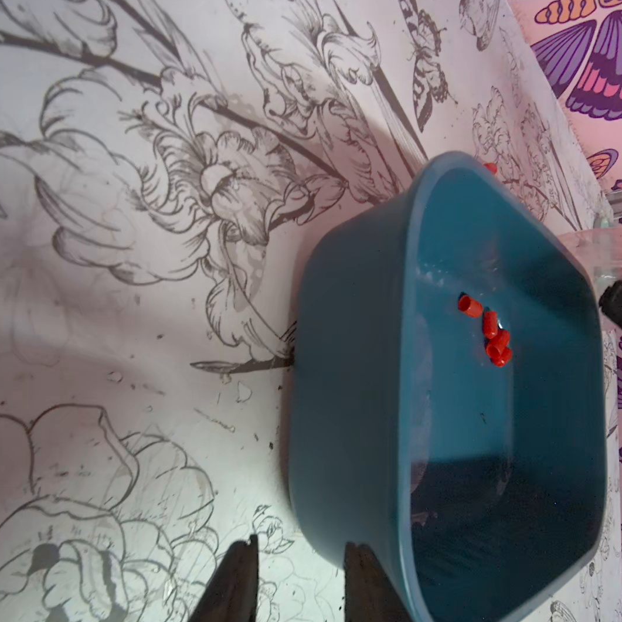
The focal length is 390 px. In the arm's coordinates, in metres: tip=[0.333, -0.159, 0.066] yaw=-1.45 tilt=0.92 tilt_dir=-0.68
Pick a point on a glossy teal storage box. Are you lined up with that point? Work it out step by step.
Glossy teal storage box: pixel (441, 437)
Where the gripper would land if it went straight down: (189, 512)
Error right in the picture ≈ 0.160 m
Error up in the picture ≈ 0.013 m
Picture right, in the arm's axes = (cos(yaw), sin(yaw)) = (cos(-1.45), sin(-1.45)) = (0.121, -0.993)
Picture up, in the arm's axes = (-sin(yaw), cos(yaw)) = (0.993, 0.121)
Move = error right × picture right + error up × picture up = 0.160 × (0.121, -0.993) + 0.013 × (0.993, 0.121) = (0.032, -0.157) m
New position = tip + move = (0.333, -0.159) + (0.032, -0.157) = (0.365, -0.316) m
Distance to move = √(0.032² + (-0.157)²) = 0.160 m
Lined up (within 0.02 m)? 0.160 ≥ 0.02, so no
